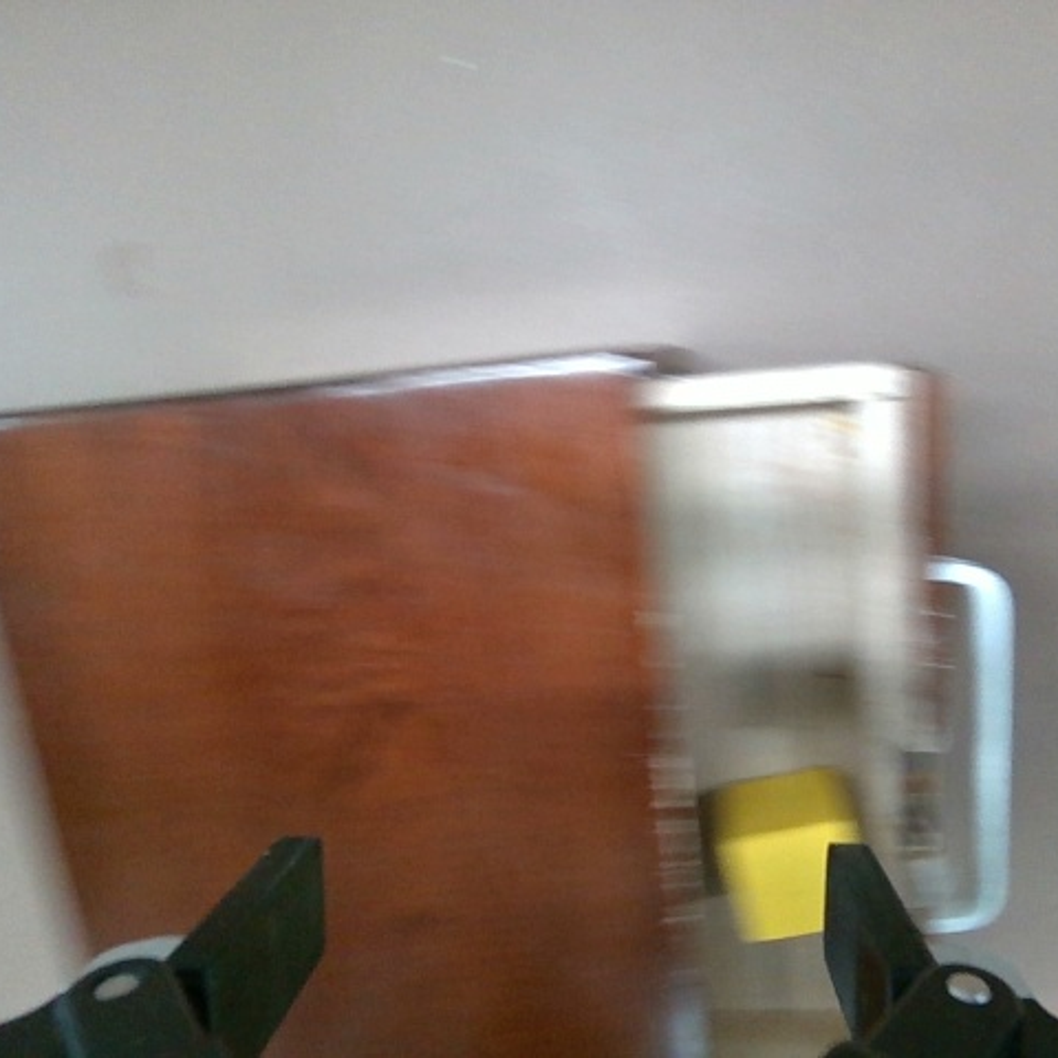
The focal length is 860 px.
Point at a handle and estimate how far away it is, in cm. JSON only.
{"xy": [988, 594], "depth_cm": 33.9}
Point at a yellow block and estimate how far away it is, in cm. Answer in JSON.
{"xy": [779, 825], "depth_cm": 35.0}
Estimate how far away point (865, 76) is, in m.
0.434
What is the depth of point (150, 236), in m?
0.499
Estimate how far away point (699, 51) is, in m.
0.441
